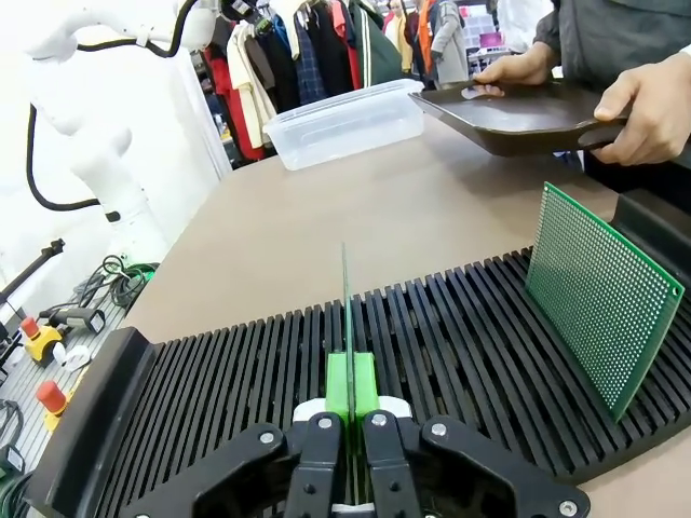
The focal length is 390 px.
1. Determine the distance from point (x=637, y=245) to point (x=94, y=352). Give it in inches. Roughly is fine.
roughly 33 inches
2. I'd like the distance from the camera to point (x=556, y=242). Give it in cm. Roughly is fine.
Maybe 21 centimeters.
